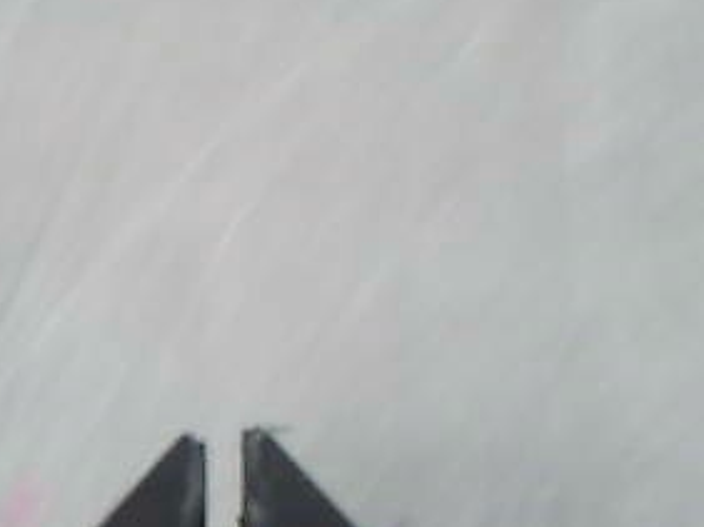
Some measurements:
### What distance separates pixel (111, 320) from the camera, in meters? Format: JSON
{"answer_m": 0.318}

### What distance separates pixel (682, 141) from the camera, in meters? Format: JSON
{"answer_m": 0.427}

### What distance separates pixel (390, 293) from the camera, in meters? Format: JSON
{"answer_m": 0.345}

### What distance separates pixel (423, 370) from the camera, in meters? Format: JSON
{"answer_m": 0.326}

